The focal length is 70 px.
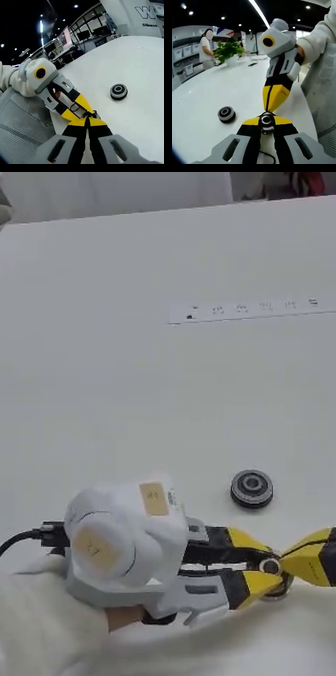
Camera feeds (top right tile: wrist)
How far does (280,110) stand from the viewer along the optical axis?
0.15m

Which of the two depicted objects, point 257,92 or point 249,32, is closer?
point 257,92

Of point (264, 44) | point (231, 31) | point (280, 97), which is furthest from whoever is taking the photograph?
point (231, 31)

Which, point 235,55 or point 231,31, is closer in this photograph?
point 235,55

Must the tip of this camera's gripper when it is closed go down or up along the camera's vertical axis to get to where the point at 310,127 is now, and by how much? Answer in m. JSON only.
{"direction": "down", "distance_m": 0.028}

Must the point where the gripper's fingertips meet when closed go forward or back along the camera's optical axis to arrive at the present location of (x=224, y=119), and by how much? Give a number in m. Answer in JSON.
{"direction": "forward", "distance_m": 0.019}

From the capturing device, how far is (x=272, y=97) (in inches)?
4.40

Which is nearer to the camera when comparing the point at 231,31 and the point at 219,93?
the point at 219,93

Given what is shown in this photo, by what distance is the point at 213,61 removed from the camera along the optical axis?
217.6 cm

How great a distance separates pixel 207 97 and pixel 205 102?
41 millimetres

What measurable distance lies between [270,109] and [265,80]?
21.5cm

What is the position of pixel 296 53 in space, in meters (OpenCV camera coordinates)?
(0.079, -0.057, 0.114)

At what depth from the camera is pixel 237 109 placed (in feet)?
0.58

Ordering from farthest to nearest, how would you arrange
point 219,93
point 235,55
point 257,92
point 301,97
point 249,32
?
point 249,32
point 235,55
point 219,93
point 257,92
point 301,97

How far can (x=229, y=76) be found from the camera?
0.45m

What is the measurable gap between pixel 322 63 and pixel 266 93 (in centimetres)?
21.4

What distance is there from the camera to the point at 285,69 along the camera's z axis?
0.12 metres

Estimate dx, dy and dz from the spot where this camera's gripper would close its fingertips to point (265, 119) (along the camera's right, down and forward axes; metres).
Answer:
(-0.004, 0.006, 0.005)

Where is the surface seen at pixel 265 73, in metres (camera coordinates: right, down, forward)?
(0.063, -0.045, 0.396)

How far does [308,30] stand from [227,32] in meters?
5.20

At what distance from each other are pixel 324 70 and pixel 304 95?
122 mm

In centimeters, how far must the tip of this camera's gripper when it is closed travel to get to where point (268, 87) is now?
5.6

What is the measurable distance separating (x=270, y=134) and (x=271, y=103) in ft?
0.20

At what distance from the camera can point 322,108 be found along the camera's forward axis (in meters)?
0.12

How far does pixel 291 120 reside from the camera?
0.12 meters

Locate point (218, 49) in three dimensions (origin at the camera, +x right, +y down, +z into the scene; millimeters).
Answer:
(-407, -348, 671)

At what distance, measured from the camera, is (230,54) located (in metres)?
0.70
